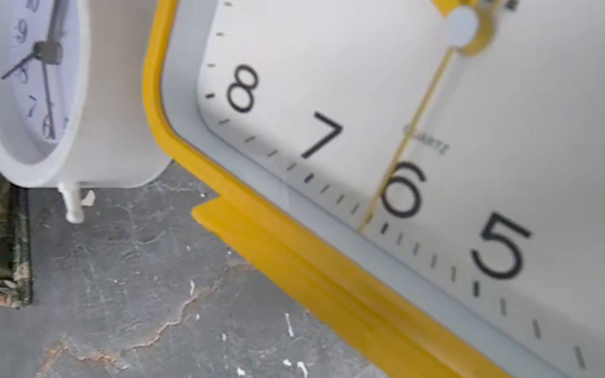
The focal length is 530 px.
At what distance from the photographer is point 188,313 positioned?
191 millimetres

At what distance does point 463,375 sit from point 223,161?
7.2cm

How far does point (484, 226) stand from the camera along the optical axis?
0.103 meters

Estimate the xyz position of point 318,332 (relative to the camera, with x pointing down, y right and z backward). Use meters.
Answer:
(0.041, 0.005, -0.157)

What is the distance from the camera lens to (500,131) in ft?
0.329

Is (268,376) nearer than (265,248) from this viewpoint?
No

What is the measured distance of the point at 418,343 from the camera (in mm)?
98

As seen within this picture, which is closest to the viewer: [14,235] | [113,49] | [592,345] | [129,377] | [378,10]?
[592,345]

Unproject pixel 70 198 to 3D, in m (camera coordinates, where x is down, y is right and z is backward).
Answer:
(0.004, -0.079, -0.176)

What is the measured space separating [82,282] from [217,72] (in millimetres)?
139

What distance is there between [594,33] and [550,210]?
0.027 meters

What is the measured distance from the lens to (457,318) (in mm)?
100

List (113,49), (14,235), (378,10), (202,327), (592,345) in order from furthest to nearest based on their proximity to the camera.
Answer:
1. (14,235)
2. (202,327)
3. (113,49)
4. (378,10)
5. (592,345)

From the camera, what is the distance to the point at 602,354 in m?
0.091

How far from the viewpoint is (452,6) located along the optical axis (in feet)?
0.337

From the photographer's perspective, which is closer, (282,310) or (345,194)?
(345,194)

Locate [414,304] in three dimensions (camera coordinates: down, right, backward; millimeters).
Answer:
(21, 21, -100)

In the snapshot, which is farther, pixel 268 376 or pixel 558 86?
pixel 268 376

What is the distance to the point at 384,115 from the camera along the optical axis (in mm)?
113

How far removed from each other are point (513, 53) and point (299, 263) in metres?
0.055

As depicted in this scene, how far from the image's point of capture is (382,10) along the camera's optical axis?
11.3 centimetres

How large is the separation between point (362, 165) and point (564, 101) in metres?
0.040

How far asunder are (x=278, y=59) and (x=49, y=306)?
0.191 metres
